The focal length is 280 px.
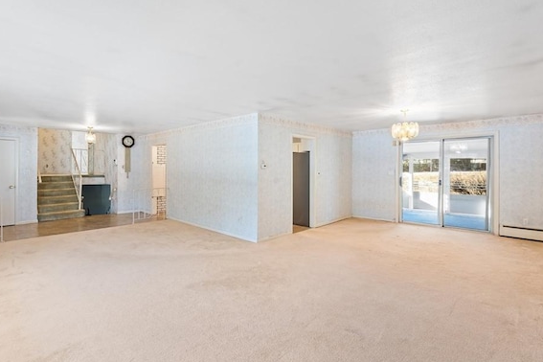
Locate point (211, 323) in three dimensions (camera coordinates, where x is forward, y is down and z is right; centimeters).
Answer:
(257, 128, -55)

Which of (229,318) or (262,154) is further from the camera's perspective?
(262,154)

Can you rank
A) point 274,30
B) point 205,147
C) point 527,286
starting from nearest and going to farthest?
point 274,30, point 527,286, point 205,147

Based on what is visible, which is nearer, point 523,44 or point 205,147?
point 523,44

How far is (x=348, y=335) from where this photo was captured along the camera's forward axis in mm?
2428

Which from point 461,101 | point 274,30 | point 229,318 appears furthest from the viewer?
point 461,101

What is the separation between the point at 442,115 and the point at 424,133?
4.76 ft

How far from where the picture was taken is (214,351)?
2.18 meters

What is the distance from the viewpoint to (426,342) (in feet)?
7.76

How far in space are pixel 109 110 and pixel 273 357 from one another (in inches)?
188

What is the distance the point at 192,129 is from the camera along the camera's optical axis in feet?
22.1

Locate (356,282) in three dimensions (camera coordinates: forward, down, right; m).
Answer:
(3.55, 1.24, 1.04)

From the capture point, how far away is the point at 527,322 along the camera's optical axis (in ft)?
8.87

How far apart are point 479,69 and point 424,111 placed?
2169 mm

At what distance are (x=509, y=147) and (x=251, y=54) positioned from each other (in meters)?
6.09

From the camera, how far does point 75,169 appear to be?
32.5 feet

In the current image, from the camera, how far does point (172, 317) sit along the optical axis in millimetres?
2641

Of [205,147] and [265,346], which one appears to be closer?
[265,346]

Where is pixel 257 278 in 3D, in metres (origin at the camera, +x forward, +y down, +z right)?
(3.62, 1.23, -0.19)

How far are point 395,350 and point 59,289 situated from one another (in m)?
3.50

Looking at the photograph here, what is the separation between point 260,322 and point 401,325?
4.16 feet

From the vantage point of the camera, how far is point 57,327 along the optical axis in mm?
2439

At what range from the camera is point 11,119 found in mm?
5682
